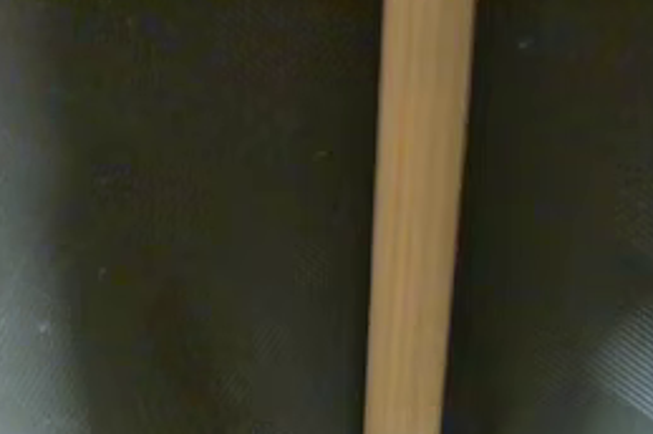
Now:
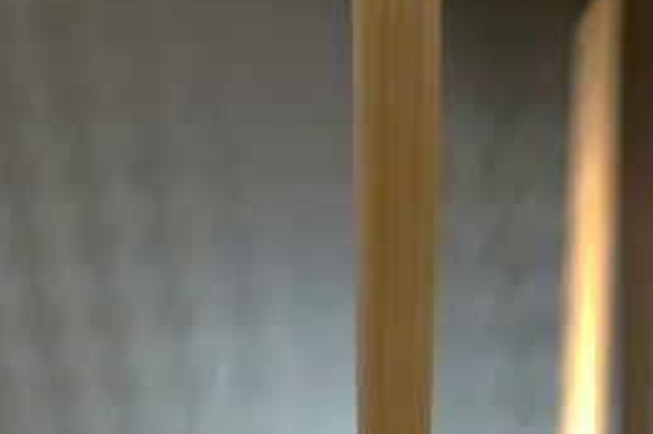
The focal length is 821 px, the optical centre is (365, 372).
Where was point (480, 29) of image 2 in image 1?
out of view
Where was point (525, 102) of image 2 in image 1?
out of view
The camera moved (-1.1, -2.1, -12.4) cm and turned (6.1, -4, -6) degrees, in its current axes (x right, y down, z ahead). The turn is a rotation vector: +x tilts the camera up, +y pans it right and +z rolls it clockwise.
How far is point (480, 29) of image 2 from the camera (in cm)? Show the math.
Match in image 1: out of view, so can't triangulate
Depth by eye ~ 17.5 cm
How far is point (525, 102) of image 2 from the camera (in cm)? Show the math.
Match in image 1: out of view, so can't triangulate
Depth by eye ~ 17.8 cm
